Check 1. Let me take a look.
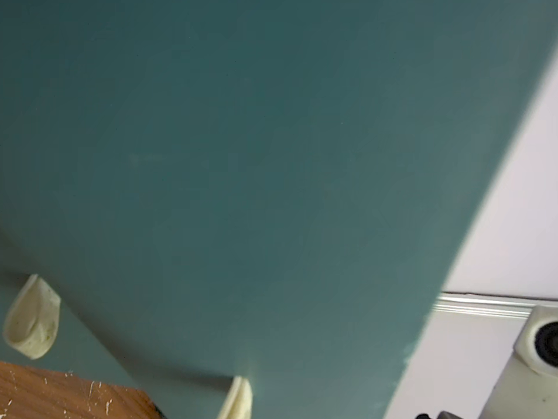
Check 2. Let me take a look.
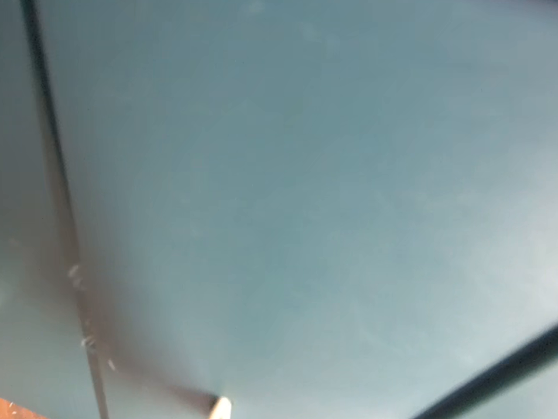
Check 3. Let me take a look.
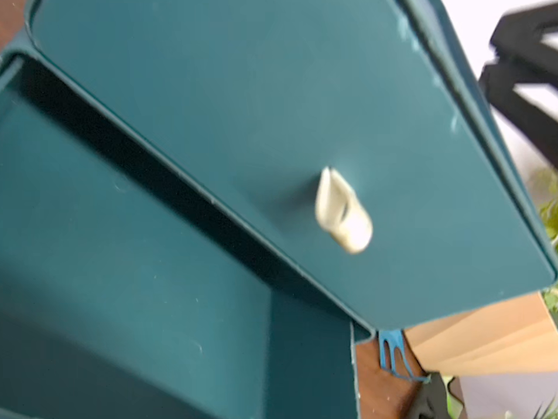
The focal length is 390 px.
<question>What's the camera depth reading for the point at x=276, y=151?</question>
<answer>5.0 inches</answer>
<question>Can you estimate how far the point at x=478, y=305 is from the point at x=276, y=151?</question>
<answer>4.4 inches</answer>
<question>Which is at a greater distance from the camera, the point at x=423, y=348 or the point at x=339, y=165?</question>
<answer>the point at x=423, y=348</answer>
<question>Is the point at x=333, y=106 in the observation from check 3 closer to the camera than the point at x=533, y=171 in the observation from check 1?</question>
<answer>yes</answer>
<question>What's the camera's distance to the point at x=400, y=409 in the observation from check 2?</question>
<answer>3.1 inches</answer>
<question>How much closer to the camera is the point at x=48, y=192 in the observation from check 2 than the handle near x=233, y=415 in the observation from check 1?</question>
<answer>1.1 inches</answer>
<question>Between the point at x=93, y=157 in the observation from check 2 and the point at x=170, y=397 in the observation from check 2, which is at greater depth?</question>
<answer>the point at x=170, y=397 in the observation from check 2</answer>
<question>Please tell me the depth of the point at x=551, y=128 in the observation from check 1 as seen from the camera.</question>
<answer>22.7 inches</answer>
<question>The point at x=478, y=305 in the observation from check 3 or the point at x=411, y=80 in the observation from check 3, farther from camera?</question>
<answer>the point at x=478, y=305 in the observation from check 3</answer>
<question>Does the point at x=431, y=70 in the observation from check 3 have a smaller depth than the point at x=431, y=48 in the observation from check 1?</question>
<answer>no</answer>
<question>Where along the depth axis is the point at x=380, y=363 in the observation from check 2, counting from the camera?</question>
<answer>2.8 inches</answer>
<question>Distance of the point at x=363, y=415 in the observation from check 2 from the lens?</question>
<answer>3.2 inches</answer>
